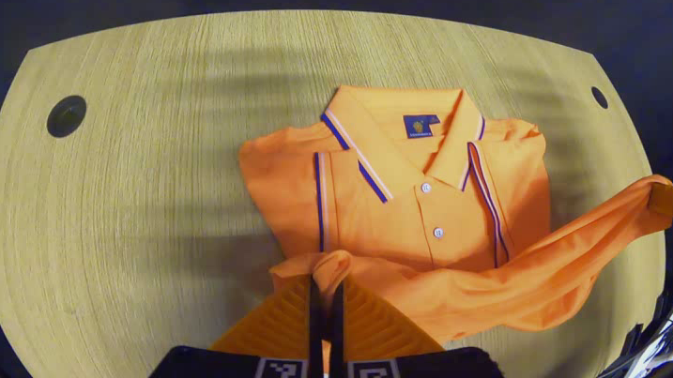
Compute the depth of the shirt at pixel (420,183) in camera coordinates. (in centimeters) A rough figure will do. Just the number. 28
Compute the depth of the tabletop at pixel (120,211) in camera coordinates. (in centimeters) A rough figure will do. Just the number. 23
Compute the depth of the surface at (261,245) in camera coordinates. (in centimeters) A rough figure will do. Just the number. 24
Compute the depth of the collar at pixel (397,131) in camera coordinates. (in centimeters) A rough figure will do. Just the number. 29
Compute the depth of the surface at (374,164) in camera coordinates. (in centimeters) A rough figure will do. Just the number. 27
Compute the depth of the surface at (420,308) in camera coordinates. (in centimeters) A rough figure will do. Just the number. 18
